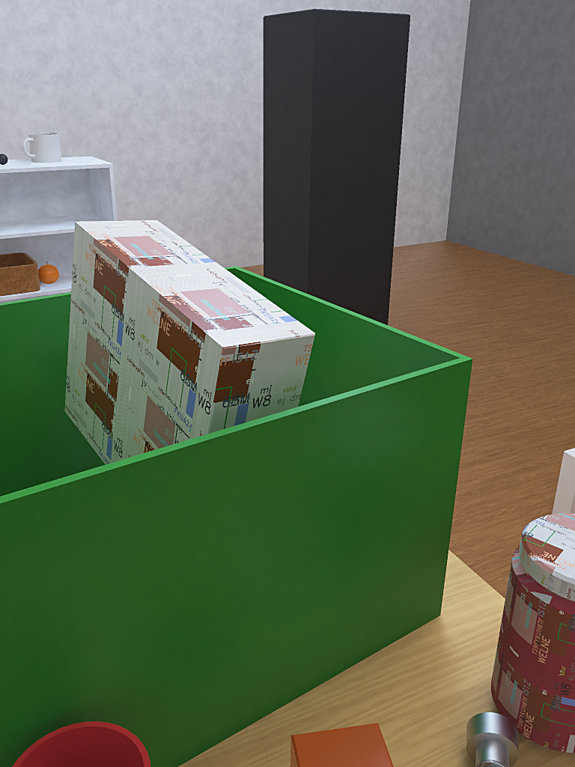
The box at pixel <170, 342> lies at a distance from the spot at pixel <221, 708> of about 23.1 cm.
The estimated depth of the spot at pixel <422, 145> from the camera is 490.0 cm.
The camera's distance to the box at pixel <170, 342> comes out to 43.9 cm.
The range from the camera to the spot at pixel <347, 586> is 48.2 cm.
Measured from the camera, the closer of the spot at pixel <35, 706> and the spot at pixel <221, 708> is the spot at pixel <35, 706>.
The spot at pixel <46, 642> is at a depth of 35.1 cm.
